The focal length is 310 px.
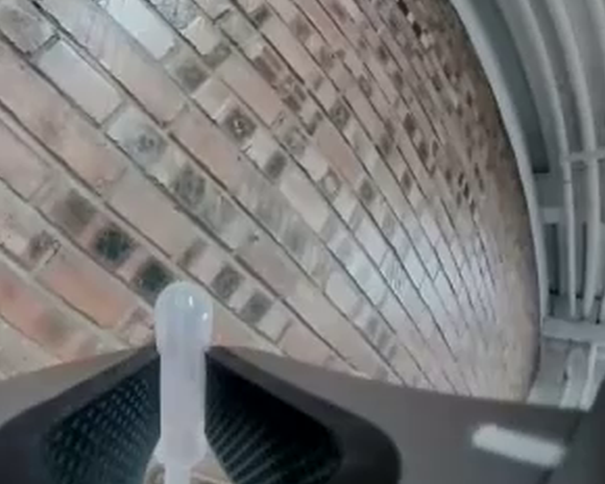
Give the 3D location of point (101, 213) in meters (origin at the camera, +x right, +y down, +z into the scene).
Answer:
(-0.226, -0.027, 0.310)

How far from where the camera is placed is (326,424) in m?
0.066

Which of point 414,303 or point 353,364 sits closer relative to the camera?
point 353,364

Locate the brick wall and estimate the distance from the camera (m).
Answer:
[17,63], 0.214 m

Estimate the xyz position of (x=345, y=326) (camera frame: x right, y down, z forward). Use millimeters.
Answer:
(84, 159, 636)

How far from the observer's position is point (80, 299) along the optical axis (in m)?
0.305

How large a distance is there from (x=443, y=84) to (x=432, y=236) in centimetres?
43.7

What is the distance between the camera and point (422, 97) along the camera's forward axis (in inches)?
31.49

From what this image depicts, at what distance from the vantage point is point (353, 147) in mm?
606

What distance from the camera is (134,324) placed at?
1.164ft

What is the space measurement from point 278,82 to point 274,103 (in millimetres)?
38

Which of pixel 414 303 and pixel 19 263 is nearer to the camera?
pixel 19 263

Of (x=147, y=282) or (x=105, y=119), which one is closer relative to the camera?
(x=105, y=119)

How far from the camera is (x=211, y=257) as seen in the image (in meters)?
0.420

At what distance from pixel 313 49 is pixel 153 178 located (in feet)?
1.260

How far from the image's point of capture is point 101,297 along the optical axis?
322mm

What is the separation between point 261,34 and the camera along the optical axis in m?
0.444

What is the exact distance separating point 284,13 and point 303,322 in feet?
1.735

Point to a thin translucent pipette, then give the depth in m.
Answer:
[178, 345], 0.100 m
